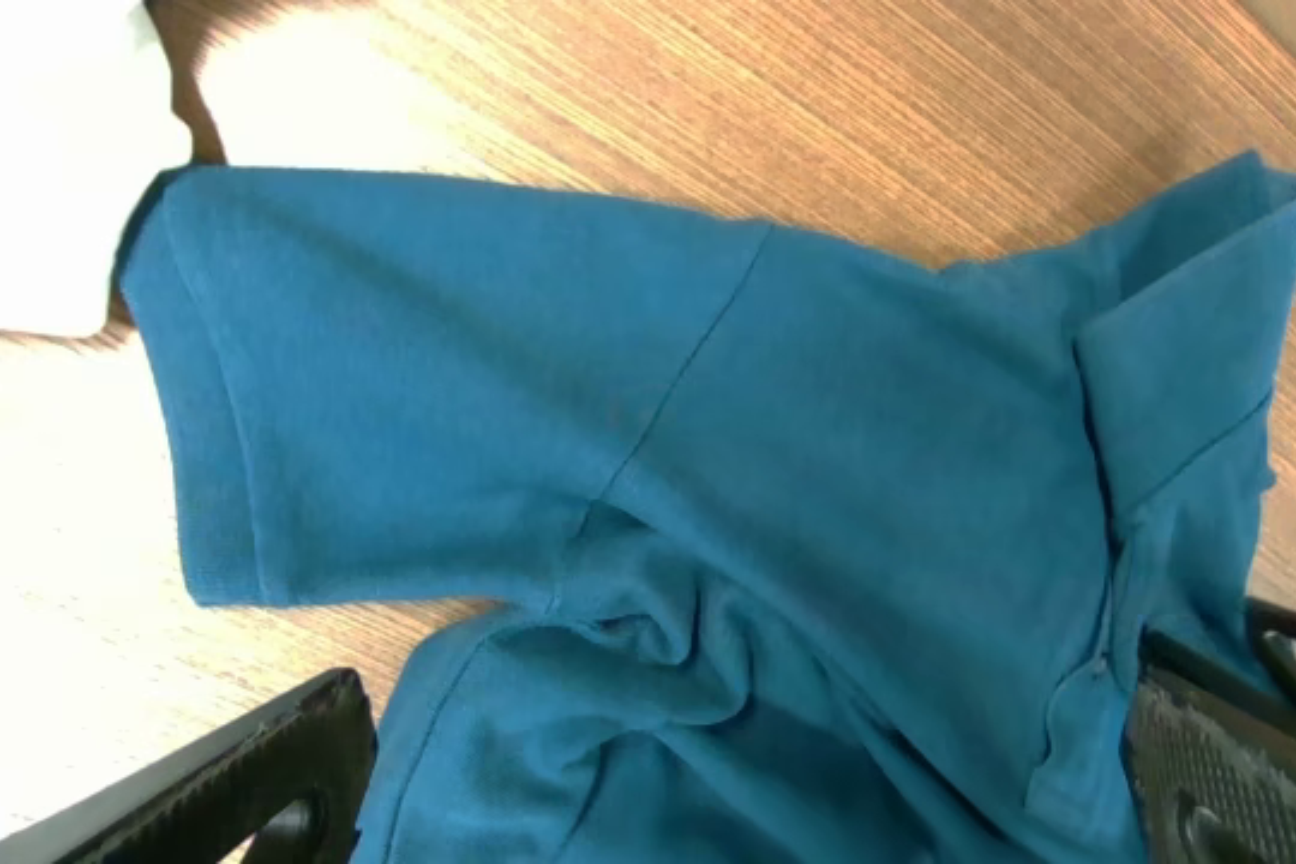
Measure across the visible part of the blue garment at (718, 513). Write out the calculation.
Real span ≈ 37.7 cm
Opposite edges: (181, 521), (1259, 506)
Apparent span = √((1259 - 181)² + (521 - 506)²) = 1078 px
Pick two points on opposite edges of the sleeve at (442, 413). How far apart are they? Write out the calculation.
Real span ≈ 13.3 cm
Opposite edges: (441, 593), (444, 178)
Apparent span = √((444 - 441)² + (593 - 178)²) = 415 px
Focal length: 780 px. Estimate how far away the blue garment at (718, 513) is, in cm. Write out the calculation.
Distance = focal length · real span / apparent span = 780 · 37.7 / 1078 = 27.3 cm
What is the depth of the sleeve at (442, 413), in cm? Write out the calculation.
Distance = focal length · real span / apparent span = 780 · 13.3 / 415 = 25.0 cm
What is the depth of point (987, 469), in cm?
30.1
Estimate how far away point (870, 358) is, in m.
0.288
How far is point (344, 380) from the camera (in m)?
0.235
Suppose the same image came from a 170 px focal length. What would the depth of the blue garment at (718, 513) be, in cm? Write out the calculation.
Distance = focal length · real span / apparent span = 170 · 37.7 / 1078 = 5.9 cm
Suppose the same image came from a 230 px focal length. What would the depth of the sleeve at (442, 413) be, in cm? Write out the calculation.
Distance = focal length · real span / apparent span = 230 · 13.3 / 415 = 7.4 cm
